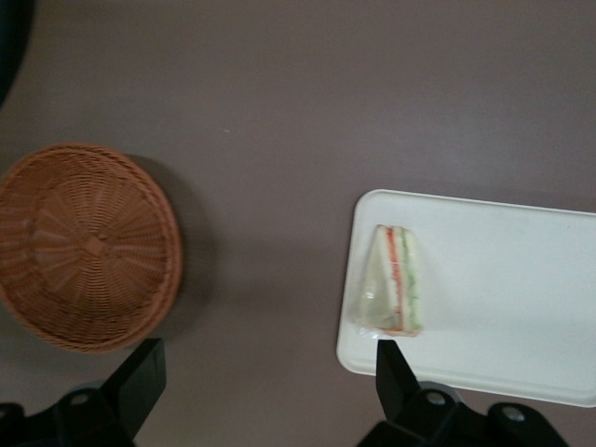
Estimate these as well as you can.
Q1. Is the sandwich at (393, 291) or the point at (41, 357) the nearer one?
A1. The sandwich at (393, 291), it seems.

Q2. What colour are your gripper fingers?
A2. Black

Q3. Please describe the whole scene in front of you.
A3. I'm looking down at a plain grey-brown surface with an empty round wicker basket on the left and a white rectangular tray on the right. A wedge-shaped sandwich in clear wrapping lies near the left end of the tray. My two black gripper fingers reach in from the bottom edge.

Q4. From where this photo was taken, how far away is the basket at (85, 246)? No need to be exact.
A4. 21 inches or so.

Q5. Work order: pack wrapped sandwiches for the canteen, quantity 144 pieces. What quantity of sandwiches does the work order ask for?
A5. The work order asks for 144 pieces.

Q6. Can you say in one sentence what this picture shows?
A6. A wrapped sandwich sits on a white tray, with a round woven basket to the left on a plain greyish surface.

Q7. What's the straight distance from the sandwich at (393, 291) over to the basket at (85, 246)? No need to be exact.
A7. Around 18 inches, point to point.

